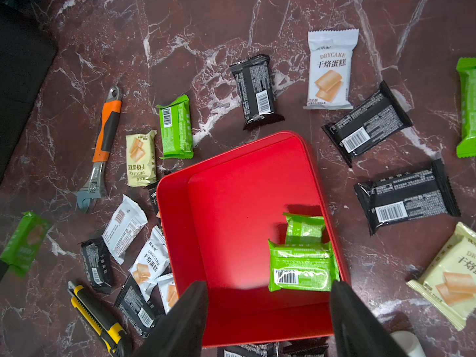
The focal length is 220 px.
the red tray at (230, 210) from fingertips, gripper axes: 0.050 metres to the left, 0.094 metres down, 0.176 metres forward.
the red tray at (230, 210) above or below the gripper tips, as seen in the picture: Above.
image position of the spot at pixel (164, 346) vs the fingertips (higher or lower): Lower.
